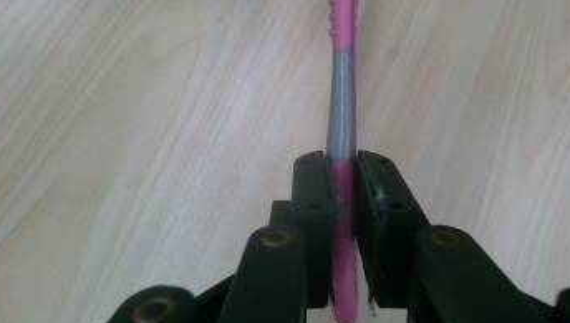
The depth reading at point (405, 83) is 17.4 cm.
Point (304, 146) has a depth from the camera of 16.5 cm.
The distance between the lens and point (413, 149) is 16.8 cm.
